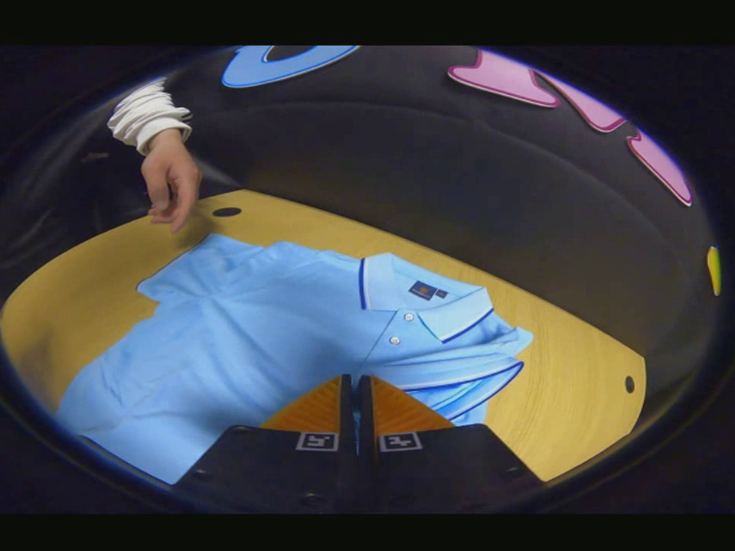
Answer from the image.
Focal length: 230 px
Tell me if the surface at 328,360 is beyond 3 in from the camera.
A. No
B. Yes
B
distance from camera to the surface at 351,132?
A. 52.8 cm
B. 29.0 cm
B
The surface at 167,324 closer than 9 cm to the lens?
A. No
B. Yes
A
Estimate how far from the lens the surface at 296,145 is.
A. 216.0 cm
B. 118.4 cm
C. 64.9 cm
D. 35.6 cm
D
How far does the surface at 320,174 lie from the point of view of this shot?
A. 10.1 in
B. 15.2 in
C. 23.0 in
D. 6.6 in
B
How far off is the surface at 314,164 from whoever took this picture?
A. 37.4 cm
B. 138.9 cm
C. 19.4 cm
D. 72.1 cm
A
